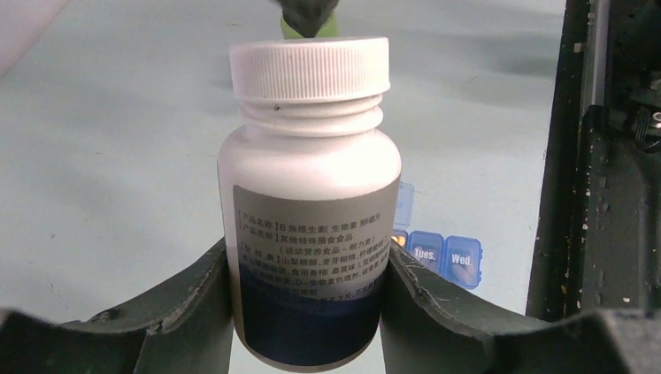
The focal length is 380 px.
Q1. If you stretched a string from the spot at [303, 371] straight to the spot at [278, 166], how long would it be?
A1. ~2.7 in

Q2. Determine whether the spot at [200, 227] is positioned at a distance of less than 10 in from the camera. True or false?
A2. False

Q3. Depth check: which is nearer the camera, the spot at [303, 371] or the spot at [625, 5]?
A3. The spot at [303, 371]

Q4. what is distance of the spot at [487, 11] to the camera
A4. ~18.0 in

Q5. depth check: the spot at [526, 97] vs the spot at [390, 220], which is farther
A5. The spot at [526, 97]

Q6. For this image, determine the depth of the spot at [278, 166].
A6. ~3.4 in

